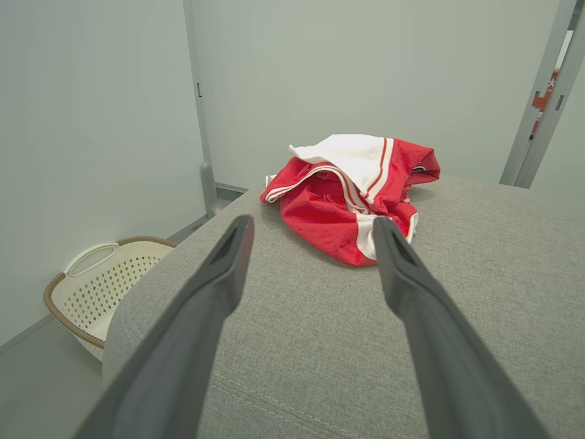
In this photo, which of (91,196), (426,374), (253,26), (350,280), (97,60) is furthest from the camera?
(253,26)

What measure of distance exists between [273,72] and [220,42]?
7.67 inches

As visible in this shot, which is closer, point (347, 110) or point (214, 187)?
point (347, 110)

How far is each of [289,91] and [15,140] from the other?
0.65 meters

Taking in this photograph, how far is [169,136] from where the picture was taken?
756 millimetres

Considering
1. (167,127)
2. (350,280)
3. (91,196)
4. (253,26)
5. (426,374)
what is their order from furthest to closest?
(253,26) > (167,127) > (91,196) > (350,280) > (426,374)

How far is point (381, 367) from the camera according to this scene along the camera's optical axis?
0.23 metres

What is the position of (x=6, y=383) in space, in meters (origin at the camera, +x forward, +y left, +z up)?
(0.594, 0.578, -0.332)

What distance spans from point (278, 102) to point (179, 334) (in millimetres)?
935

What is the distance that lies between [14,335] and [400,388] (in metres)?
0.72

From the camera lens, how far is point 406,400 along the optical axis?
21.5 centimetres

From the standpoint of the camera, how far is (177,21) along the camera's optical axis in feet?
2.23

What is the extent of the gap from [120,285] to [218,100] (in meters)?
0.64

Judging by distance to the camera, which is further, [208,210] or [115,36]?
[208,210]

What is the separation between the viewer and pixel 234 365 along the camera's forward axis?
24.2cm

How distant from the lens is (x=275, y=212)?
0.41 meters

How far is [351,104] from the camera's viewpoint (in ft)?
2.73

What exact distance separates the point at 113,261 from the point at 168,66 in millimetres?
480

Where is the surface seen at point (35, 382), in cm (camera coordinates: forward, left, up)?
(60.4, 52.5, -33.3)

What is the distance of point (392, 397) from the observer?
0.712 ft

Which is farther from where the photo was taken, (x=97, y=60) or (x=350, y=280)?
(x=97, y=60)

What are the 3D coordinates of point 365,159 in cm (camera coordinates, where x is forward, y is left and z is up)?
(37.7, -9.5, 7.8)

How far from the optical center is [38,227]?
1.833 ft
